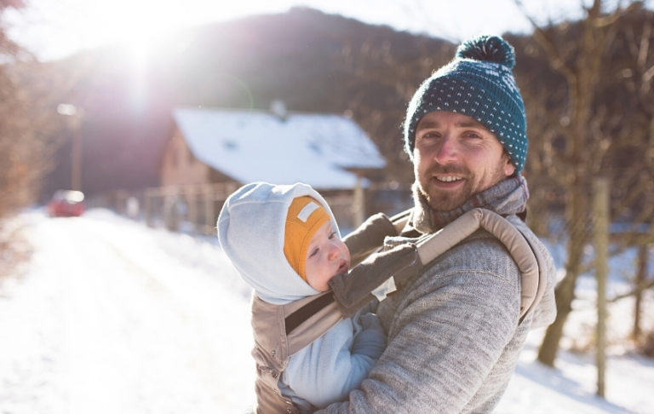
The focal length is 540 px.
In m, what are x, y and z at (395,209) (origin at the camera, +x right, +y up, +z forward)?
(1.12, -0.03, 8.85)

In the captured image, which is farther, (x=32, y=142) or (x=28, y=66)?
(x=32, y=142)

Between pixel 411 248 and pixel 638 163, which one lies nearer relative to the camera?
pixel 411 248

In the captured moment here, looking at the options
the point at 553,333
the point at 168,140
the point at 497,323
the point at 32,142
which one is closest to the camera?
the point at 497,323

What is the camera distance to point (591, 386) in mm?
6398

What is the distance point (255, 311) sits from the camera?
5.78 feet

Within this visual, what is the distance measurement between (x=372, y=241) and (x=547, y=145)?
18.9 feet

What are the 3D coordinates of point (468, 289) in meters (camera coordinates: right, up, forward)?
(0.39, -0.23, 1.50)

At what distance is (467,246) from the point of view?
5.37 ft

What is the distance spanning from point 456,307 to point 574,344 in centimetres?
831

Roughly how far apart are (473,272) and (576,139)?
6.20 m

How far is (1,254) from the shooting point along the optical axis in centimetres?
1230

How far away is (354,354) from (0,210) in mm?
14406

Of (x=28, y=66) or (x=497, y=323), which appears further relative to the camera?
(x=28, y=66)

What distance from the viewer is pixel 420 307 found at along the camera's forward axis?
1.57 metres

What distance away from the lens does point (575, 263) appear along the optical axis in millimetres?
6820

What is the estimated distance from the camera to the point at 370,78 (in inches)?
350

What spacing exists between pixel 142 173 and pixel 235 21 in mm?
26825

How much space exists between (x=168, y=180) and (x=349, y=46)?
2999 centimetres

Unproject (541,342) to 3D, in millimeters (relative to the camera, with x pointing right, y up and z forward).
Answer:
(2927, -1856, 7375)

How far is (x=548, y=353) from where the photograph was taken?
7.24 metres

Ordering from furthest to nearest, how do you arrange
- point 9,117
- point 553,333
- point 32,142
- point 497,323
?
point 32,142, point 9,117, point 553,333, point 497,323

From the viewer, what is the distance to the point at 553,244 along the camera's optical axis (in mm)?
7117
